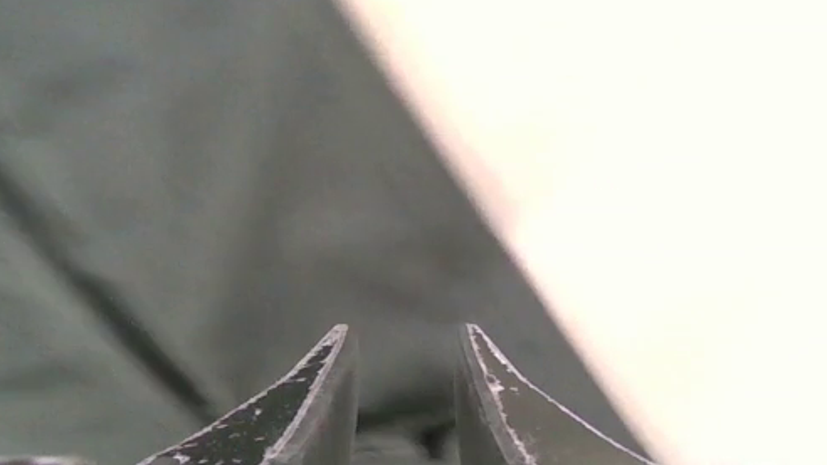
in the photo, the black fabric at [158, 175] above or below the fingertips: above
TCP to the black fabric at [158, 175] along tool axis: 7.7 centimetres
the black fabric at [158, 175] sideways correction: 8.2 centimetres to the left
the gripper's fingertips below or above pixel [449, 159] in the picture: below
